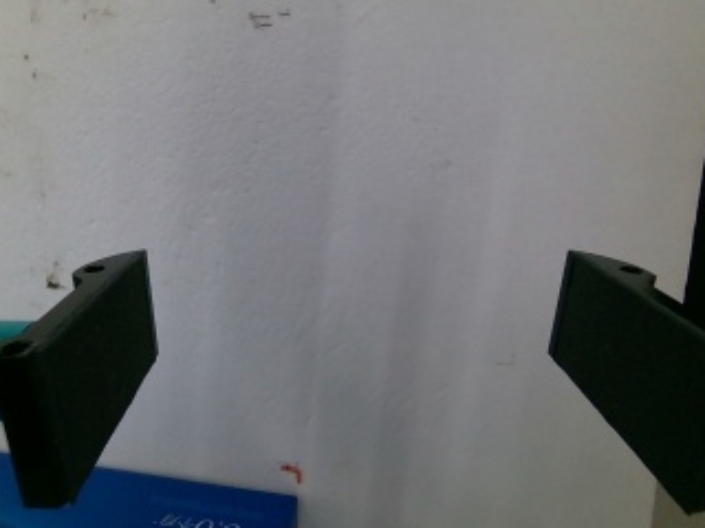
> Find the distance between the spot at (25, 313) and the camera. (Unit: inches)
8.0
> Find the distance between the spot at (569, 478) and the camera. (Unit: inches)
7.8
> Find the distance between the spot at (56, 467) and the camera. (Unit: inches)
2.6
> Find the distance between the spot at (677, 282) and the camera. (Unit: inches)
7.4
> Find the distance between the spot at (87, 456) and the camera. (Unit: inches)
2.9
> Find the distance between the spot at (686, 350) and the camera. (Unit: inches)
3.0
